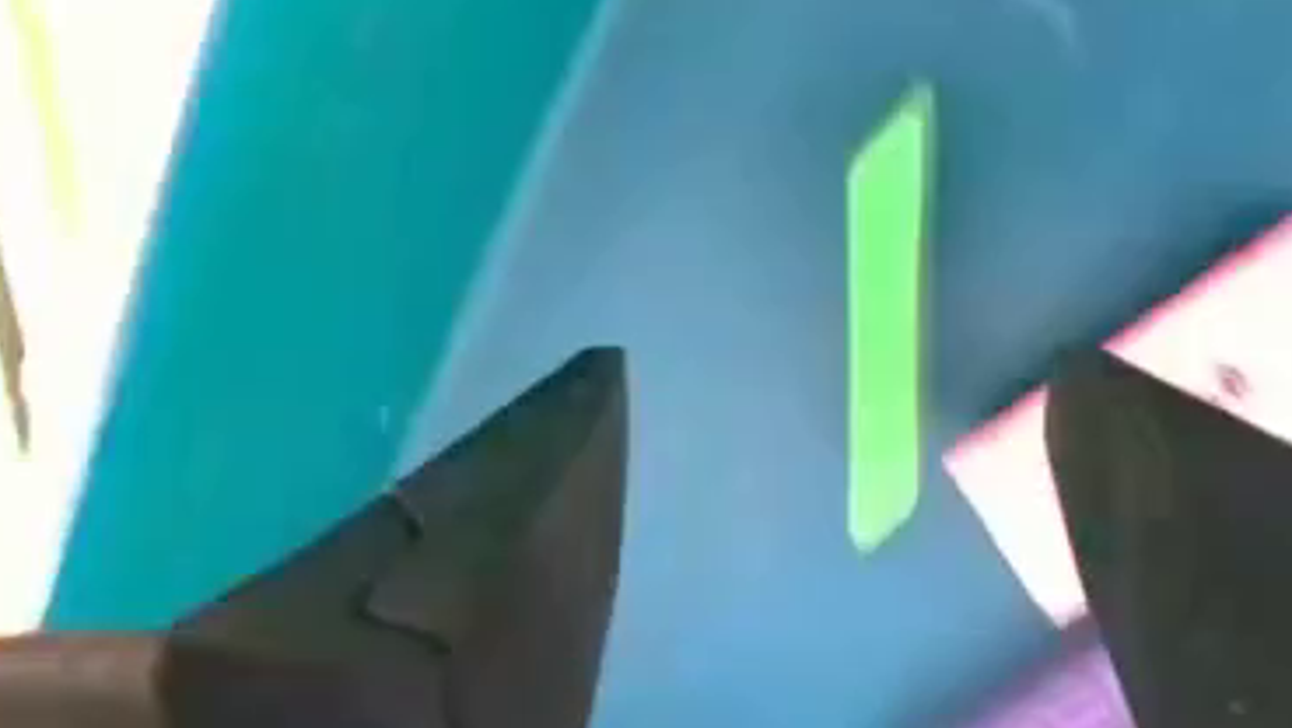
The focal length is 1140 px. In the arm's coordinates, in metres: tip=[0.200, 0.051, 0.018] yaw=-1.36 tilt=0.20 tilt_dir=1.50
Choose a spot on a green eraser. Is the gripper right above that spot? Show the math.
Green eraser: pixel (891, 316)
Spot straight below the gripper: (859, 347)
Offset right in the picture ≈ 0.003 m
Offset up in the picture ≈ 0.003 m
Picture right, in the arm's axes = (cos(yaw), sin(yaw)) = (cos(-1.36), sin(-1.36)) = (0.209, -0.978)
Picture up, in the arm's axes = (-sin(yaw), cos(yaw)) = (0.978, 0.209)
Move = offset right × picture right + offset up × picture up = 0.003 × (0.209, -0.978) + 0.003 × (0.978, 0.209) = (0.004, -0.002) m
Target = tip + move = (0.200, 0.051) + (0.004, -0.002) = (0.204, 0.049) m
Distance to move = √(0.004² + (-0.002)²) = 0.004 m
Lined up (within 0.02 m)? 0.004 < 0.02, so yes
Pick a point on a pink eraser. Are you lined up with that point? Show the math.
Pink eraser: pixel (1251, 379)
Spot straight below the gripper: (859, 347)
Offset right in the picture ≈ 0.042 m
Offset up in the picture ≈ -0.002 m
Picture right, in the arm's axes = (cos(yaw), sin(yaw)) = (cos(-1.36), sin(-1.36)) = (0.209, -0.978)
Picture up, in the arm's axes = (-sin(yaw), cos(yaw)) = (0.978, 0.209)
Move = offset right × picture right + offset up × picture up = 0.042 × (0.209, -0.978) + (-0.002) × (0.978, 0.209) = (0.007, -0.041) m
Target = tip + move = (0.200, 0.051) + (0.007, -0.041) = (0.207, 0.010) m
Distance to move = √(0.007² + (-0.041)²) = 0.042 m
Lined up (within 0.02 m)? 0.042 ≥ 0.02, so no
